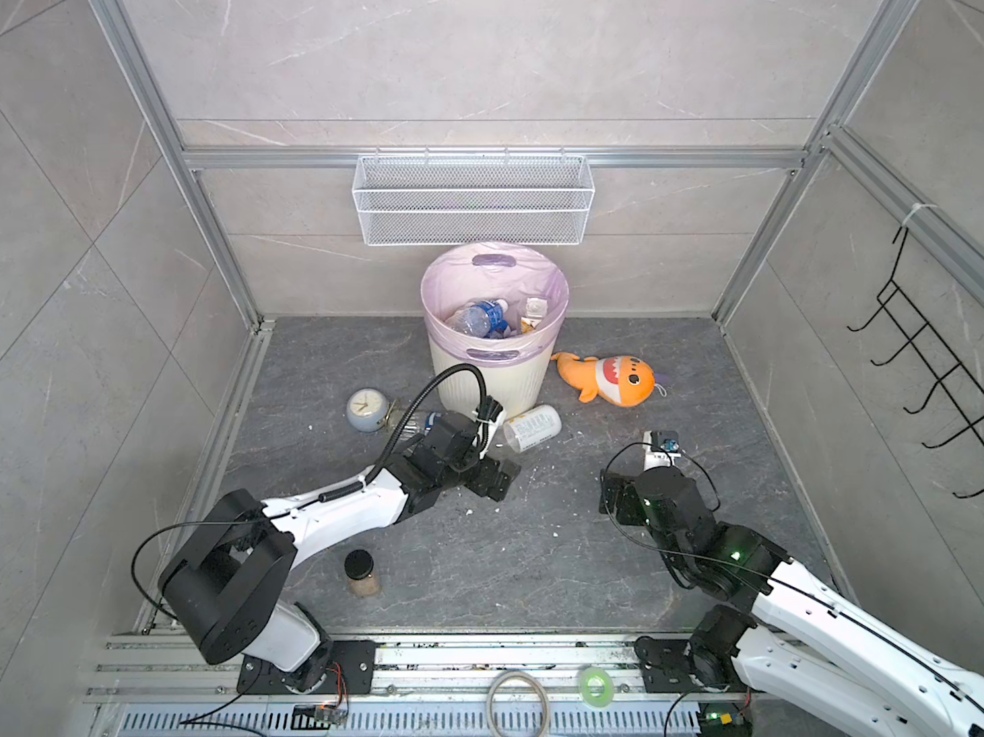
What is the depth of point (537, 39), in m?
0.785
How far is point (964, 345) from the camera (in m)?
0.675
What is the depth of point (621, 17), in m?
0.765
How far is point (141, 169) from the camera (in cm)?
85.7
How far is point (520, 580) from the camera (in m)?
0.837
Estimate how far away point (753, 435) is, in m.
1.024
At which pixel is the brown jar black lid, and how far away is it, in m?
(363, 580), 0.751 m
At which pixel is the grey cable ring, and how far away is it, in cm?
(489, 704), 71.1 cm
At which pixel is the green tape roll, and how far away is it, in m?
(603, 699), 0.726 m
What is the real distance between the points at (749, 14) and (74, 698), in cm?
145.8
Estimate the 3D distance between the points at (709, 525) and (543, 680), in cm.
36.6
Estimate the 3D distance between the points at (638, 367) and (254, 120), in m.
0.877
